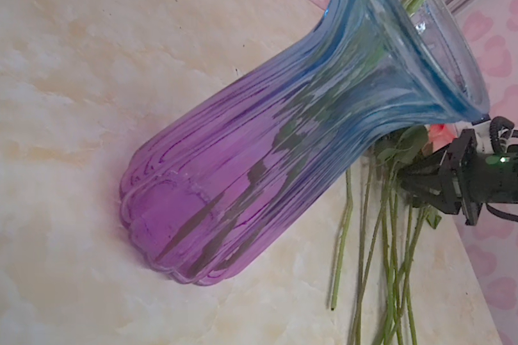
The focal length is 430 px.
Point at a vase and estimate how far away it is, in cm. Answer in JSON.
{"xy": [225, 177], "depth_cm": 24.5}
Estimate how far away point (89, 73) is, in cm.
32.2
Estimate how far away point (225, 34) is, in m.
0.476
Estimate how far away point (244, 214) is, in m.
0.254
